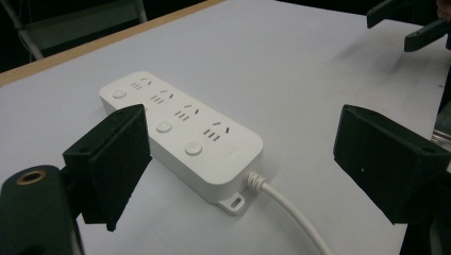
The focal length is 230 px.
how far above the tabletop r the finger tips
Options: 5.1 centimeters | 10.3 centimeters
10.3 centimeters

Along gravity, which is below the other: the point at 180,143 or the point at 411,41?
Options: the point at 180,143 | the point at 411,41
the point at 180,143

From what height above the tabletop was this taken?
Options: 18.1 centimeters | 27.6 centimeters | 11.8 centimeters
18.1 centimeters

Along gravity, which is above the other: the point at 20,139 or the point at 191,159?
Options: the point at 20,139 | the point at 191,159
the point at 191,159

